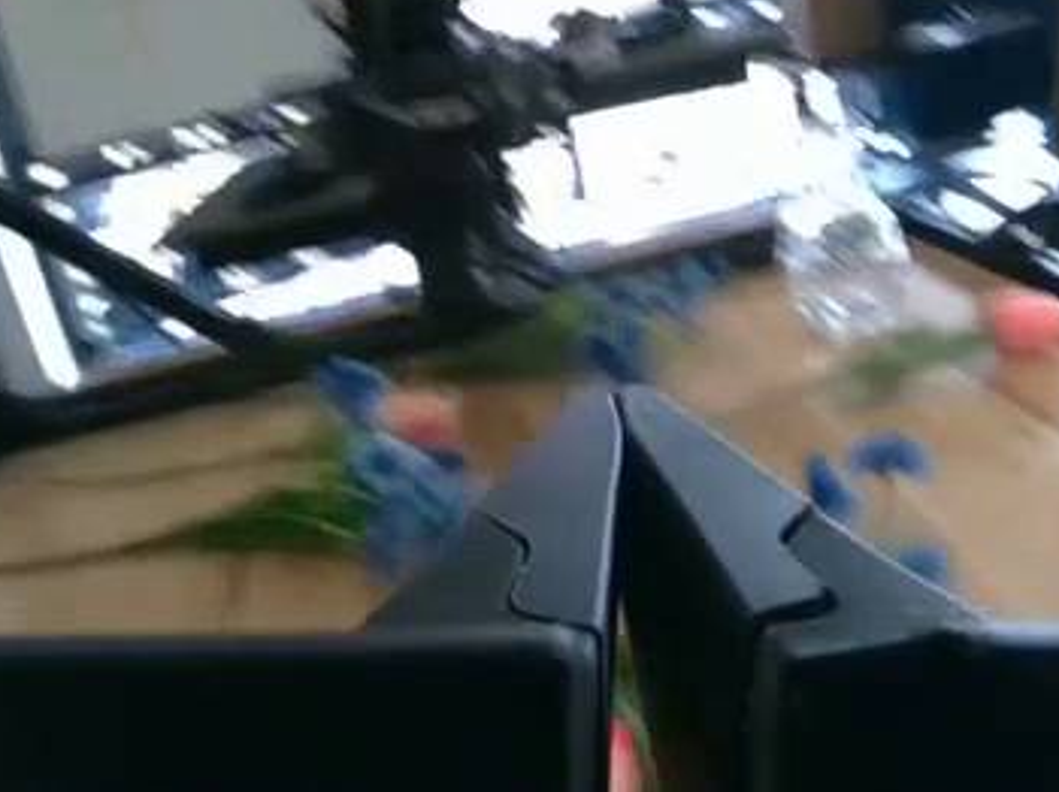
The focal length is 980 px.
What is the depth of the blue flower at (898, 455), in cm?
40.0
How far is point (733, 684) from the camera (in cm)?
6.2
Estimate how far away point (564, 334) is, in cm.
66.4
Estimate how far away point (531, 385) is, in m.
0.657
